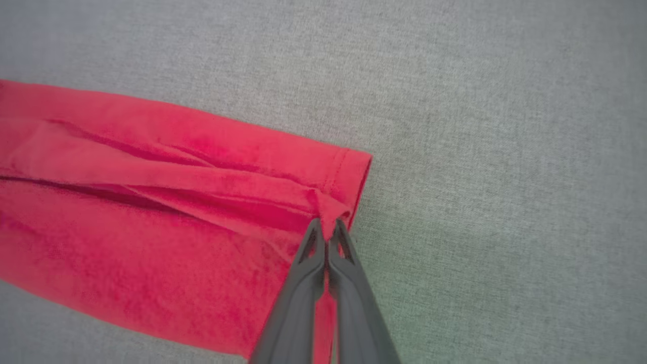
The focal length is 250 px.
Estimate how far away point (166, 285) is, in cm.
13.3
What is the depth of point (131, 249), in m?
0.136
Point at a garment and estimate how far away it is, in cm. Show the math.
Pixel: (165, 196)
Edge pixels: (132, 329), (188, 108)
Apparent span = √((188 - 132)² + (329 - 108)²) = 228 px
Actual span ≈ 12.7 cm
Depth = focal length × actual span / apparent span = 250 × 12.7 / 228 = 13.9 cm
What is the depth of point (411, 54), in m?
0.172
